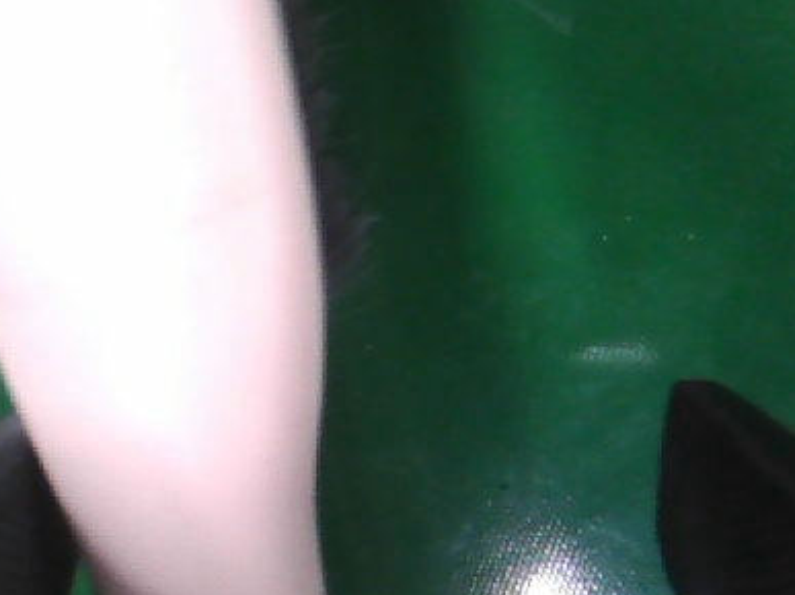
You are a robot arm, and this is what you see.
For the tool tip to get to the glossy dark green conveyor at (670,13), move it 5 centimetres right, 4 centimetres up and 5 centimetres forward.
